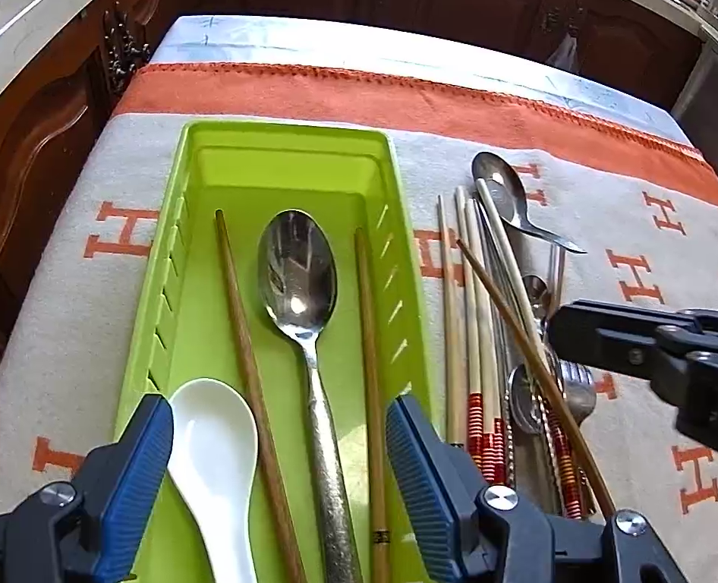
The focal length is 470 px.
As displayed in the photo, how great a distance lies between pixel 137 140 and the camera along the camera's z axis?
289mm

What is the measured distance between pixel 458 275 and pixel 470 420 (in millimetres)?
88

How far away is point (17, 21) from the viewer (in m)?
0.21

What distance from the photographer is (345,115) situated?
34.2cm

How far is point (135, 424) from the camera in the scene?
3.73 inches

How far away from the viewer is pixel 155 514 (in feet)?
0.54

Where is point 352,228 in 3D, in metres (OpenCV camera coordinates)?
(-0.003, -0.037, 0.274)

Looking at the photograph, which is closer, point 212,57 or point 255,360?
point 255,360

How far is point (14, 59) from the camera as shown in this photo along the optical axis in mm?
220

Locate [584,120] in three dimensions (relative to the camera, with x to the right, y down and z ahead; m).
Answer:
(0.242, -0.173, 0.424)

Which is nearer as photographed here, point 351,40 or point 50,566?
point 50,566

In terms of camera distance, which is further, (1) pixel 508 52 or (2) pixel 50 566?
(1) pixel 508 52

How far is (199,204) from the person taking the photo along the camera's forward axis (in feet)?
0.86

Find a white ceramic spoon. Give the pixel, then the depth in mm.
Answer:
(219, 480), 175 mm

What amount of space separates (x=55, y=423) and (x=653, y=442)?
327mm

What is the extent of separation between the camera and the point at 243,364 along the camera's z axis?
0.21 m

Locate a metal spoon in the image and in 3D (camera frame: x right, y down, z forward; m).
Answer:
(299, 275), at (-0.028, -0.007, 0.220)

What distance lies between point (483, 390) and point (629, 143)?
36.9 cm

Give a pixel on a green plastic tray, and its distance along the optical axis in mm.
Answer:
(200,154), 256 mm

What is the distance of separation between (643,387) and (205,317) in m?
0.27
